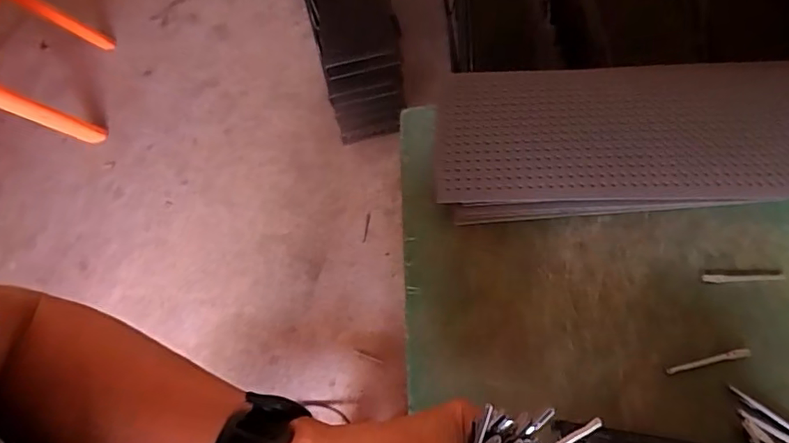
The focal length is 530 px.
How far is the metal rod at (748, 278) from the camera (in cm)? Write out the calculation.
Endpoints: (701, 278), (785, 278)
True size ≈ 7.0 cm
Size in the image = 785 − 701 = 84 px
Depth = focal length × true size / size in the image = 530 × 7.0 / 84 = 44.2 cm
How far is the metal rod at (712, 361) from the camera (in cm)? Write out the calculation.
Endpoints: (665, 371), (750, 351)
True size ≈ 6.7 cm
Size in the image = √((750 − 665)² + (371 − 351)²) = 87 px
Depth = focal length × true size / size in the image = 530 × 6.7 / 87 = 40.8 cm
